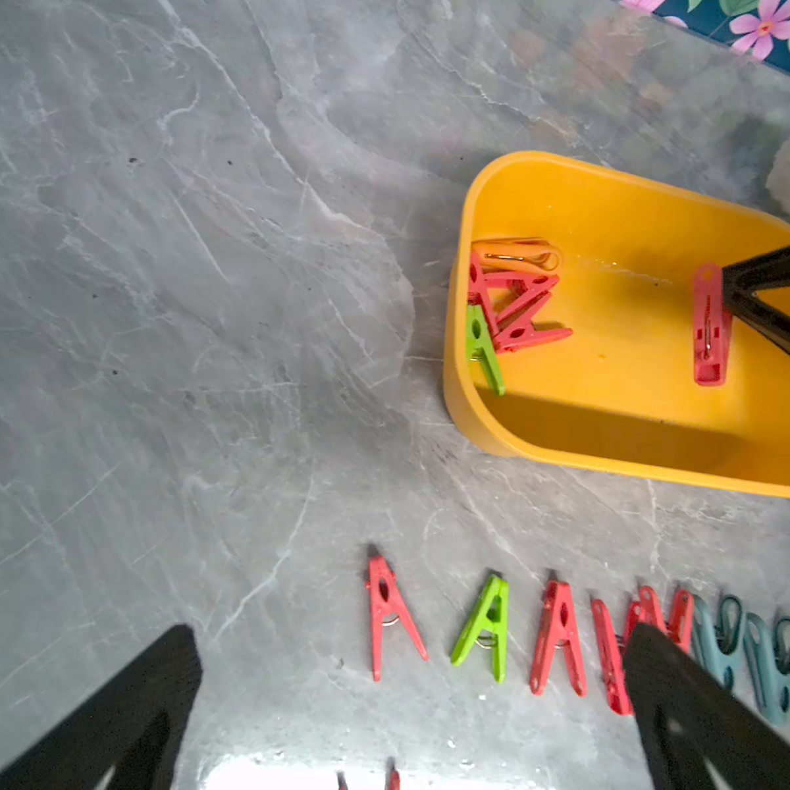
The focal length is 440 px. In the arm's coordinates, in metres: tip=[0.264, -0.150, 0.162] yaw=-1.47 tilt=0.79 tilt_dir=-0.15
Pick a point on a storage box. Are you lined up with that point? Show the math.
Storage box: pixel (650, 472)
Going straight down, the gripper lands at: (352, 582)
Gap right in the picture ≈ 0.137 m
Gap up in the picture ≈ 0.049 m
Picture right, in the arm's axes = (cos(yaw), sin(yaw)) = (cos(-1.47), sin(-1.47)) = (0.101, -0.995)
Picture up, in the arm's axes = (-sin(yaw), cos(yaw)) = (0.995, 0.101)
Move = gap right × picture right + gap up × picture up = 0.137 × (0.101, -0.995) + 0.049 × (0.995, 0.101) = (0.063, -0.131) m
New position = tip + move = (0.264, -0.150) + (0.063, -0.131) = (0.327, -0.281) m
Distance to move = √(0.063² + (-0.131)²) = 0.145 m
Lined up (within 0.02 m)? 0.145 ≥ 0.02, so no
